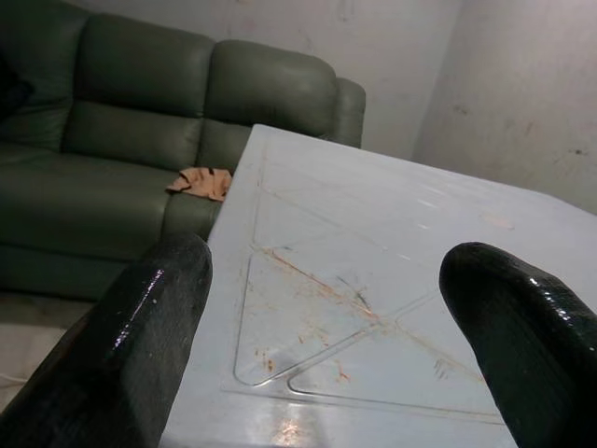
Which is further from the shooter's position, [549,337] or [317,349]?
[317,349]

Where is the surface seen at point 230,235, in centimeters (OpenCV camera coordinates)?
(-6.2, 1.1, 32.2)

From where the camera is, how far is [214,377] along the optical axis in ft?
0.580

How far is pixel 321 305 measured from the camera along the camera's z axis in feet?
0.847

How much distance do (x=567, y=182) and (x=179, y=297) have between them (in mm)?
1163

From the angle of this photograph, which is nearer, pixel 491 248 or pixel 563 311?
pixel 563 311

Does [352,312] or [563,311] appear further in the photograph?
[352,312]

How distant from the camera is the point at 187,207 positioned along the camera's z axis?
1013mm

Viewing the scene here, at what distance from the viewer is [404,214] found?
0.500 m

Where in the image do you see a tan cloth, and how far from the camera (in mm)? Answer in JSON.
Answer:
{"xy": [199, 181], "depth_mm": 1148}

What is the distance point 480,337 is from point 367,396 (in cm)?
12.3

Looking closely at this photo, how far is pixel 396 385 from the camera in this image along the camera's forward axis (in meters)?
0.205

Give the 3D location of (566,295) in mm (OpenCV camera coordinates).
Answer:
(49, 13, 70)

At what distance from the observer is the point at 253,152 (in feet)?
2.013

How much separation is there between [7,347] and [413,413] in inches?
42.28

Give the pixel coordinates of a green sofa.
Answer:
(120, 140)

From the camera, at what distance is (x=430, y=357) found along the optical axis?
23.5 centimetres

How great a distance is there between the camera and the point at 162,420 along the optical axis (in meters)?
0.074
